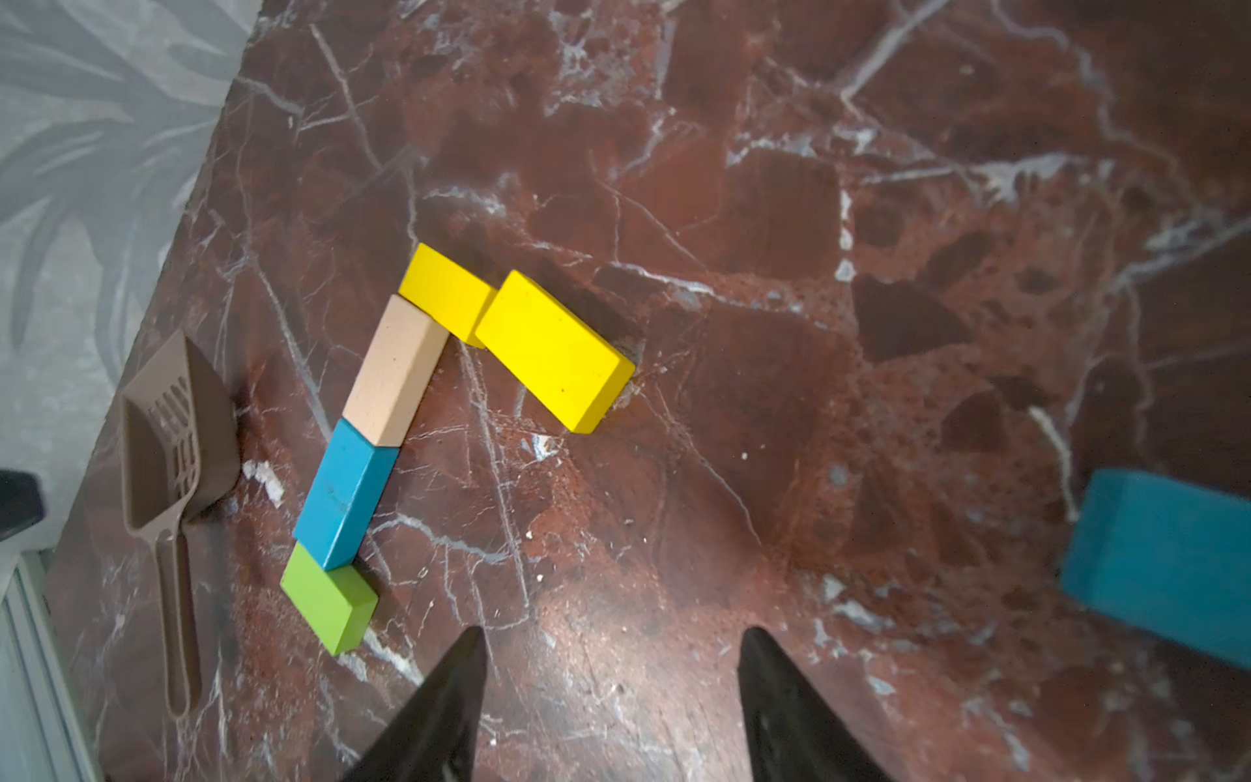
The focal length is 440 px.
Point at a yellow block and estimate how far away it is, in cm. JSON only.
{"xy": [558, 356], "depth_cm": 16.0}
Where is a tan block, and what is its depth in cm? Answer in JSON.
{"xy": [406, 346], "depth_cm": 19.5}
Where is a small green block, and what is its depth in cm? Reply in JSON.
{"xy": [336, 601], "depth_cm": 19.7}
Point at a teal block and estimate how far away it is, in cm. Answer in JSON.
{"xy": [354, 470], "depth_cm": 19.9}
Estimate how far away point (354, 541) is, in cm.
20.8
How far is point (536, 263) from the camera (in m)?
0.189
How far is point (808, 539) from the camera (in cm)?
13.3
